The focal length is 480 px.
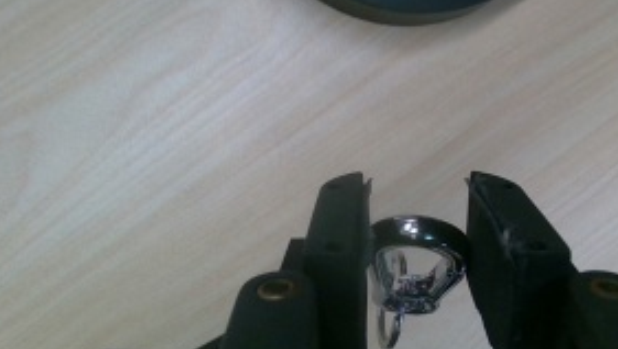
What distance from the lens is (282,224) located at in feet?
0.737

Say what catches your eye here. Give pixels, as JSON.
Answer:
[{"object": "metal key ring", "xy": [412, 266]}]

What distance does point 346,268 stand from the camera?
7.5 centimetres

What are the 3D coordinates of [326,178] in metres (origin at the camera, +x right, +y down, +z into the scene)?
(0.009, 0.002, 0.223)

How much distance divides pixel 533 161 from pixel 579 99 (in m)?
0.038

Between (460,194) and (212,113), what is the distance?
4.77 inches

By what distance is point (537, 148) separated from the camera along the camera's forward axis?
222 millimetres

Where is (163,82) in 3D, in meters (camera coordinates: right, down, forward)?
(-0.062, -0.040, 0.217)

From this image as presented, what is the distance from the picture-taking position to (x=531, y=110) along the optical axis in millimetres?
220

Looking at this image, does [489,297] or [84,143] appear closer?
[489,297]

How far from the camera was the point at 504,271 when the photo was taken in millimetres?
76

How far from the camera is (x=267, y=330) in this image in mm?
63

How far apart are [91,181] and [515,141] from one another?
19.5cm

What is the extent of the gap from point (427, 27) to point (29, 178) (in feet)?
0.613

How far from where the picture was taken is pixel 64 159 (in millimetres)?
220

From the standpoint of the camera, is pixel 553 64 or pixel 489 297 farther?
pixel 553 64

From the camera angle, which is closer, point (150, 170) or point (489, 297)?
point (489, 297)

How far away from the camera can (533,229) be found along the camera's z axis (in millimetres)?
77
